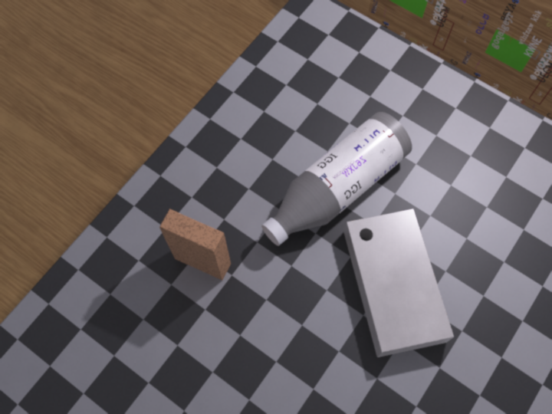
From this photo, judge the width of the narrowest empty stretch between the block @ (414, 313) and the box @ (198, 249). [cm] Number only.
13.7
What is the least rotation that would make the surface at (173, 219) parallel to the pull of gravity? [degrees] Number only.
90
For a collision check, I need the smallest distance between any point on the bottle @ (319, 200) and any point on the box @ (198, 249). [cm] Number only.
5.0
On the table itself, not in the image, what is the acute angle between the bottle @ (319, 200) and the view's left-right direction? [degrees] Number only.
42
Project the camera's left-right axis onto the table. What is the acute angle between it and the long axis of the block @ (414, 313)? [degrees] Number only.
78
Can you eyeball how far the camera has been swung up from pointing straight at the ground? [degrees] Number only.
22
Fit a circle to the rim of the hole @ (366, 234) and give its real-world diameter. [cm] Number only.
1.5
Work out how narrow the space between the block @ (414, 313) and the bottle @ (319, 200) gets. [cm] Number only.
1.4
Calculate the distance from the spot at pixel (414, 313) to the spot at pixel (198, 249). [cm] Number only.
23.9
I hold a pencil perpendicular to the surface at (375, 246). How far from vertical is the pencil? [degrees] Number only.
0
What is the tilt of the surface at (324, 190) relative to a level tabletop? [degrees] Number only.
16
